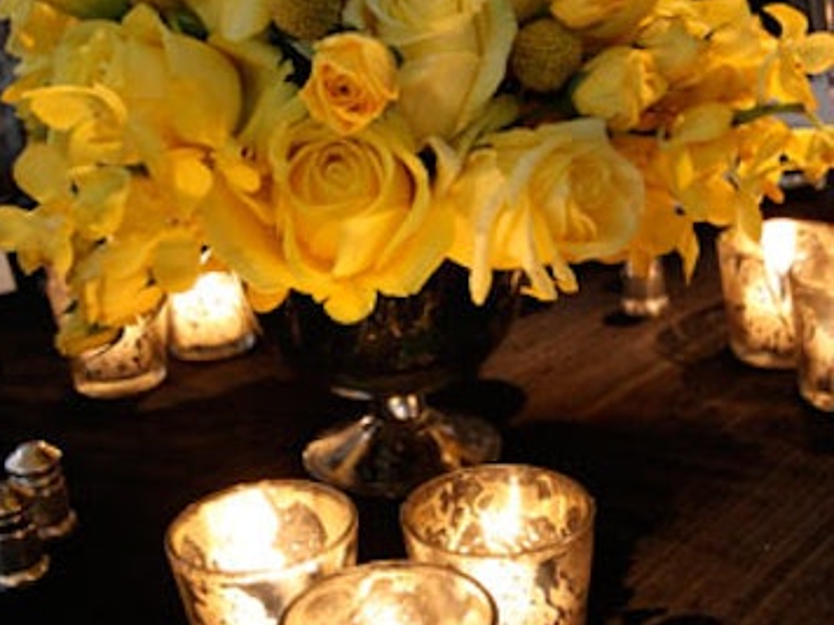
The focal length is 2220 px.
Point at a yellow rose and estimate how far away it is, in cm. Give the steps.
Location: (333, 218)
Edge pixels: (209, 225), (448, 211)
Size in the image = sqrt((448 - 209)**2 + (225 - 211)**2) = 239 px
Actual size ~ 7.1 cm
Depth = focal length * actual size / size in the image = 2220 * 7.1 / 239 = 65.9 cm
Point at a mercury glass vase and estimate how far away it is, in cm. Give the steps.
Location: (397, 380)
Edge pixels: (312, 476), (502, 272)
Size in the image = sqrt((502 - 312)**2 + (476 - 272)**2) = 279 px
Actual size ~ 9.7 cm
Depth = focal length * actual size / size in the image = 2220 * 9.7 / 279 = 77.2 cm
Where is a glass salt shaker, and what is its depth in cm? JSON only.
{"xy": [8, 539], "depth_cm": 75.0}
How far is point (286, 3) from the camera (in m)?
0.652
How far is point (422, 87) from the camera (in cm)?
65.0
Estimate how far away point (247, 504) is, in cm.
70.8
